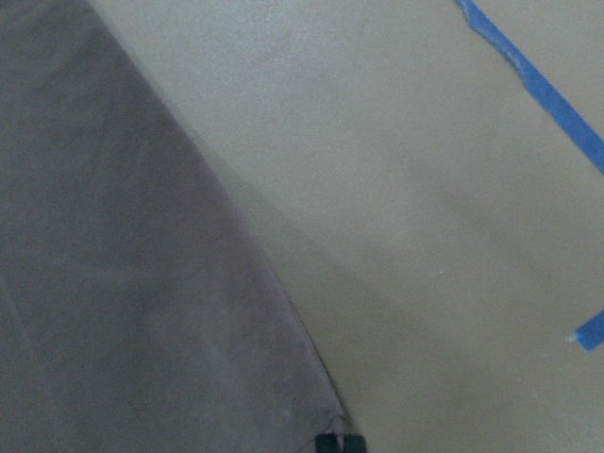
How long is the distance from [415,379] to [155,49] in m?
0.216

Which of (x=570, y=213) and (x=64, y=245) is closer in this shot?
(x=570, y=213)

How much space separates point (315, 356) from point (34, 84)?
217 mm

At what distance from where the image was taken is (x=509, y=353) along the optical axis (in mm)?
188

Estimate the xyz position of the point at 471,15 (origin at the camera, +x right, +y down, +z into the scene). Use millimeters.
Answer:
(83, -104, 216)

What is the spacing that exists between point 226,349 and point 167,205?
0.257ft

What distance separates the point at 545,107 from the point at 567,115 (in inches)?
0.41

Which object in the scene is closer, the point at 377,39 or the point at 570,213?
the point at 570,213

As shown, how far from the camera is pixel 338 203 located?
8.29 inches

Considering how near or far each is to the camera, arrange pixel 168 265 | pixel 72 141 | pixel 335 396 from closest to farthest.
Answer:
pixel 335 396
pixel 168 265
pixel 72 141

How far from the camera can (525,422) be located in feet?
0.600

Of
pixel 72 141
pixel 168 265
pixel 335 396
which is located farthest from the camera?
pixel 72 141

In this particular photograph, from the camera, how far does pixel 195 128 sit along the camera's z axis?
228 mm

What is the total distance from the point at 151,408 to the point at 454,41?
23.1 centimetres

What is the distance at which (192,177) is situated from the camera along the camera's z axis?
0.734 ft

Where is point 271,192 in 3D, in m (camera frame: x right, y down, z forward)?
(-0.016, -0.016, 0.217)

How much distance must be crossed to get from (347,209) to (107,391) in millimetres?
146

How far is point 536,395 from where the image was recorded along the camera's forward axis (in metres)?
0.184

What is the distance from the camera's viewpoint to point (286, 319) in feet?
0.670

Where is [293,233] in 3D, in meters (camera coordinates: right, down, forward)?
(-0.005, 0.004, 0.211)

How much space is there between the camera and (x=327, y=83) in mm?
221

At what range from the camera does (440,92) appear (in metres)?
0.212
